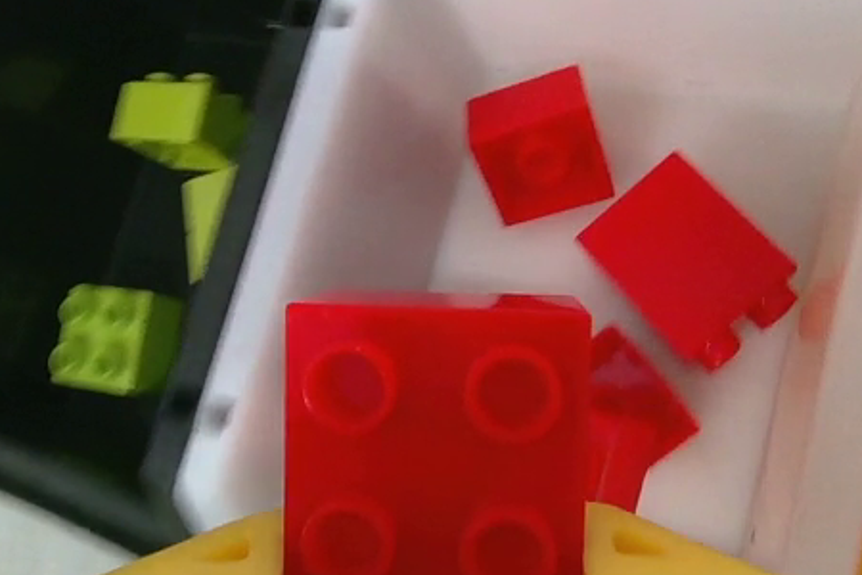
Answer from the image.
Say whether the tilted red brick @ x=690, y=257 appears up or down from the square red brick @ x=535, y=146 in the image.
down
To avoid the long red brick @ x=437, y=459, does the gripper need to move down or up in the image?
down
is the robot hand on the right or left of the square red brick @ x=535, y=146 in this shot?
left
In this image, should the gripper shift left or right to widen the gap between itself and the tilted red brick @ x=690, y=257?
left
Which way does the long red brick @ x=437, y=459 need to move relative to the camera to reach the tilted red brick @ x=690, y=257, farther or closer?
farther
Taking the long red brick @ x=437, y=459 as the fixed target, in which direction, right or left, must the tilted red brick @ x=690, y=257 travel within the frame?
left
